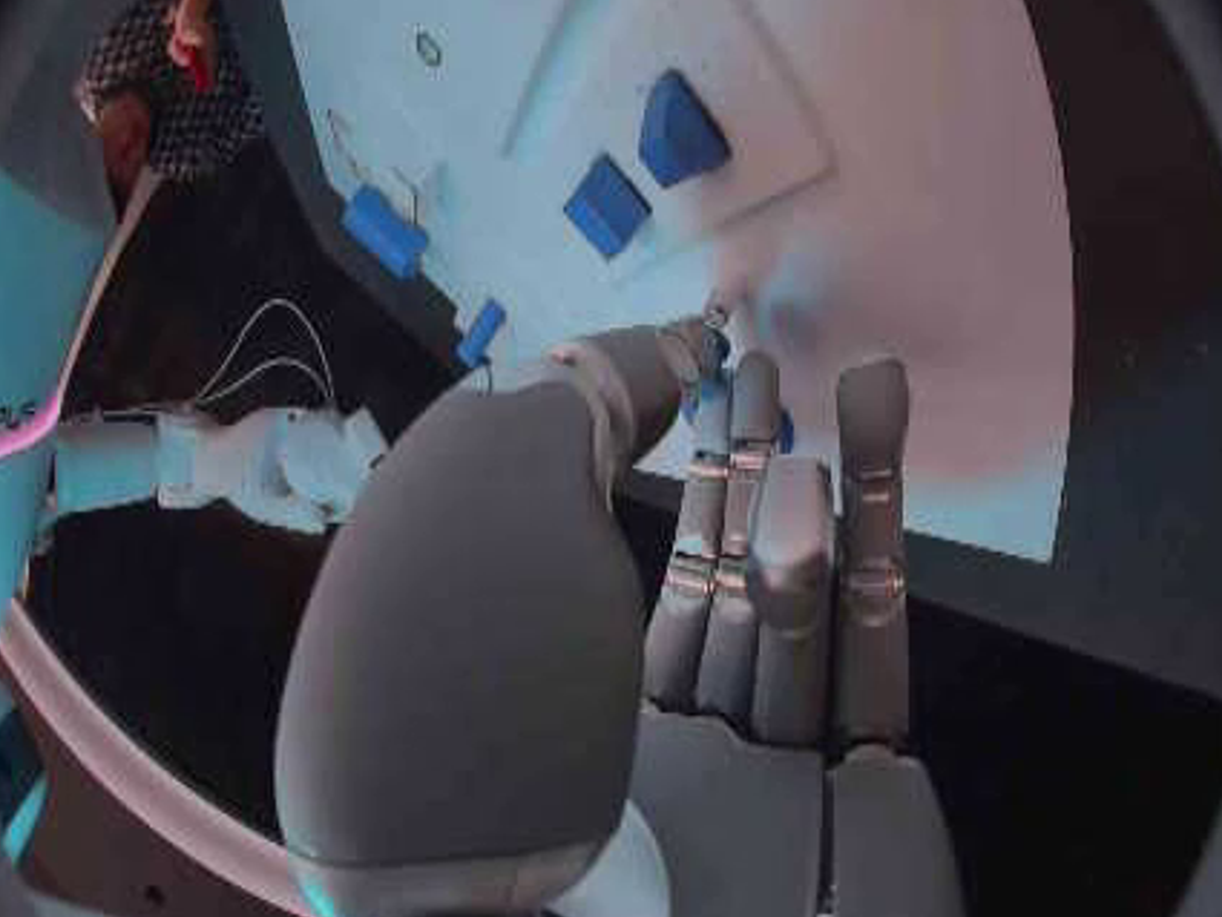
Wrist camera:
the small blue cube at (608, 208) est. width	2.2 centimetres
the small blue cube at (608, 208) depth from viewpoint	11.1 centimetres
